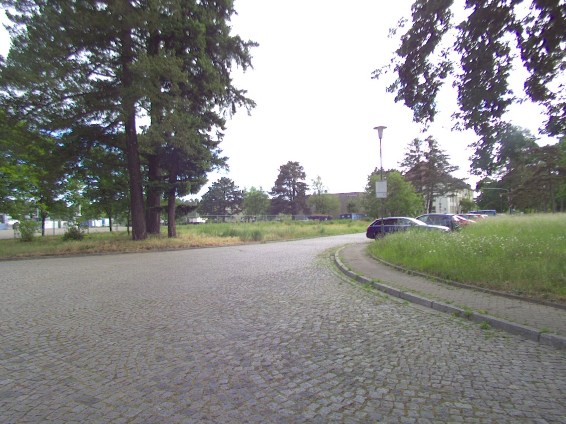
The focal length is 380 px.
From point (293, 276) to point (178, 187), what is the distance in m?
12.2

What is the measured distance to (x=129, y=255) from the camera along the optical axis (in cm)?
1902

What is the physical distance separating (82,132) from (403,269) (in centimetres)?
1856

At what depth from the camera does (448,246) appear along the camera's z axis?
1240 cm

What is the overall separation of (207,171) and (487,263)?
1561 centimetres

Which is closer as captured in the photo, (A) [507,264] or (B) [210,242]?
(A) [507,264]

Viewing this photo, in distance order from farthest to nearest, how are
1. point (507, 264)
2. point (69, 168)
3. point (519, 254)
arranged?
point (69, 168) → point (519, 254) → point (507, 264)

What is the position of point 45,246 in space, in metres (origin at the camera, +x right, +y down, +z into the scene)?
(-14.72, 2.08, 22.95)

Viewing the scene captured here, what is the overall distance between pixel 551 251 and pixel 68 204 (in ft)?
120

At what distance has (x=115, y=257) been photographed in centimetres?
1818

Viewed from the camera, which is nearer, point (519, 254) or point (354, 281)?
point (354, 281)

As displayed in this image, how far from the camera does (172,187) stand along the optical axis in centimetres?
2108

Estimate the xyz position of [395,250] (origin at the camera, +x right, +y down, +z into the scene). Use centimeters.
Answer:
(389, 129, 1332)

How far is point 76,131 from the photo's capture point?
19404 mm

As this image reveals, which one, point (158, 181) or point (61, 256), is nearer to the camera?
point (61, 256)

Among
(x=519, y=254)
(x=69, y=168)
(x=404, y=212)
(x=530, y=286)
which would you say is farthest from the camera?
(x=404, y=212)

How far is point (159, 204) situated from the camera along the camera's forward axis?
80.7 ft

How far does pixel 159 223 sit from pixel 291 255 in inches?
455

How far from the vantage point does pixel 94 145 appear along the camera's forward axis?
21.8 m

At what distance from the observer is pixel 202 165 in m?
22.0

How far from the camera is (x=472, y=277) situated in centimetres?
827

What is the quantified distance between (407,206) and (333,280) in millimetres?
70345

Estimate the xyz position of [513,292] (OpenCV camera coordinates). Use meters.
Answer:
(4.19, 1.43, 7.07)
